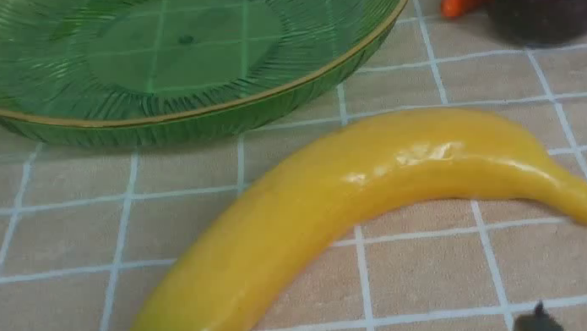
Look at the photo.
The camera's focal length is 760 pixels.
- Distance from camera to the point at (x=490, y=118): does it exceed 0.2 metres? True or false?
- true
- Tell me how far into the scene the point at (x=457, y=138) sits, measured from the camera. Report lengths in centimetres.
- approximately 29.0 centimetres
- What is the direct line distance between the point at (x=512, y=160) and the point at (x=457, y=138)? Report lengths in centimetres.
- approximately 2.2 centimetres
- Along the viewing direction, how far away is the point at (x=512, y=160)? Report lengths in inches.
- approximately 11.4 inches
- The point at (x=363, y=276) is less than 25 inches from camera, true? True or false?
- true
